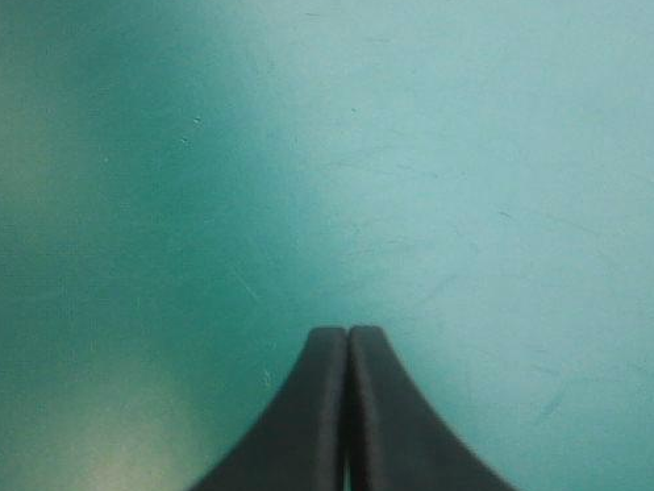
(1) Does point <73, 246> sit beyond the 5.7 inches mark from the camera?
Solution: yes
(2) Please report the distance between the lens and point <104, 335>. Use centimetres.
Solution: 35.0 centimetres, roughly.
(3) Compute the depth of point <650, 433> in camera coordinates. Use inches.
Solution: It's about 12.4 inches away.
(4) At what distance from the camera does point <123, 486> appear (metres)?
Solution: That's 0.337 metres.
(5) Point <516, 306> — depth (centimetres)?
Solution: I'd estimate 33.1 centimetres.
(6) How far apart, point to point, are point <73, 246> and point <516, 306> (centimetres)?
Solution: I'd say 23.7 centimetres.
